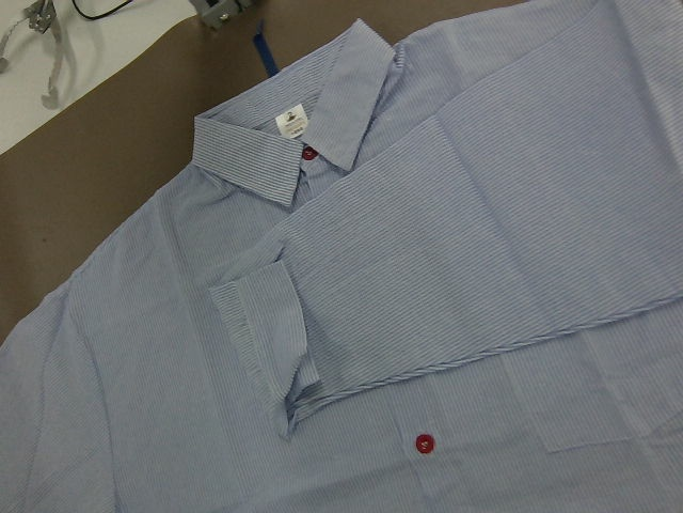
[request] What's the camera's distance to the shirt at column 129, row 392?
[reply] about 42.1 cm
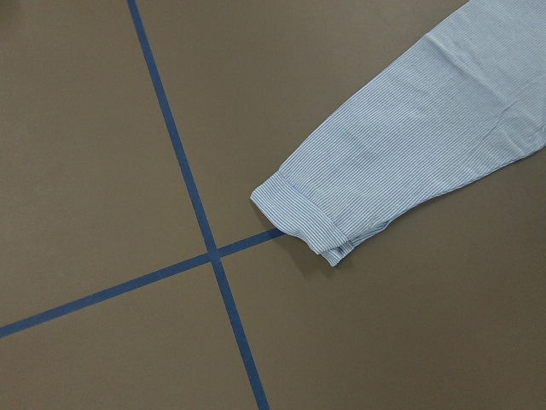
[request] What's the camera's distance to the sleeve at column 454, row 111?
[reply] about 44.2 cm
